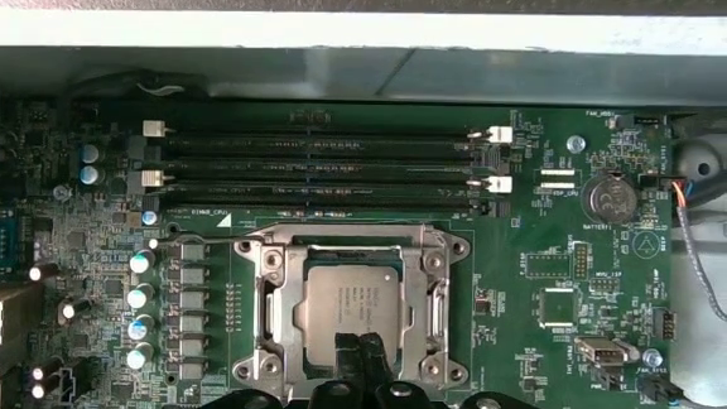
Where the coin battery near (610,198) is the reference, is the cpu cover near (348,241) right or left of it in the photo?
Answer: left
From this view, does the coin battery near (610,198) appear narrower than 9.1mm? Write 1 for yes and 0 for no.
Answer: 0
